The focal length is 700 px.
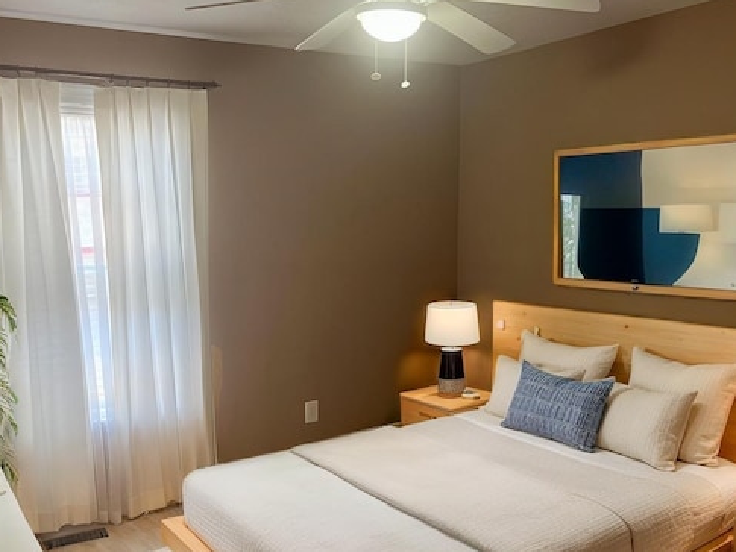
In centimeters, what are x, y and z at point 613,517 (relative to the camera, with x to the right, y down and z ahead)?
(90, 88, 254)

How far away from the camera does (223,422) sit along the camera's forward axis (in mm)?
4054

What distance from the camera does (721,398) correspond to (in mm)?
3125

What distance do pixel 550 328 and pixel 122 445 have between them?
246 cm

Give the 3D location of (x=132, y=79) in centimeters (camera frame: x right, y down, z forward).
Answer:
(-119, -99, 361)

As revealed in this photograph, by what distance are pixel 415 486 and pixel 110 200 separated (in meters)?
2.06

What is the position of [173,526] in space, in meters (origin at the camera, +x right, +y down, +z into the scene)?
(-0.83, 1.07, 2.97)

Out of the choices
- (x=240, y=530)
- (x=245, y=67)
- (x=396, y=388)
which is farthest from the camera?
(x=396, y=388)

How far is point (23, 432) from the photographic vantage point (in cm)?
341

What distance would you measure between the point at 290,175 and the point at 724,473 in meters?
2.73

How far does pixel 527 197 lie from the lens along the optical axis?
431cm

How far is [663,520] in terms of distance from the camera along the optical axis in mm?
2638

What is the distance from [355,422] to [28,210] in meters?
2.32

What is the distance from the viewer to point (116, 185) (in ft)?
11.7

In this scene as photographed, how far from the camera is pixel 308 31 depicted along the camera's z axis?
3.75 metres

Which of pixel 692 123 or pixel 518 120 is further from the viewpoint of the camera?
pixel 518 120

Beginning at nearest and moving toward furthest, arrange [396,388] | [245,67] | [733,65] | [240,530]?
[240,530]
[733,65]
[245,67]
[396,388]

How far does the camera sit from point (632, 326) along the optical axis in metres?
3.67

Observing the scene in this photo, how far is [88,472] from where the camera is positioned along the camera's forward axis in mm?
3597

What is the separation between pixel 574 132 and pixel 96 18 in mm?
2576

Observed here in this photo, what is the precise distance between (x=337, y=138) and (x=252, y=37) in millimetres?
785

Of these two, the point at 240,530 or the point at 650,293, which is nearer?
the point at 240,530
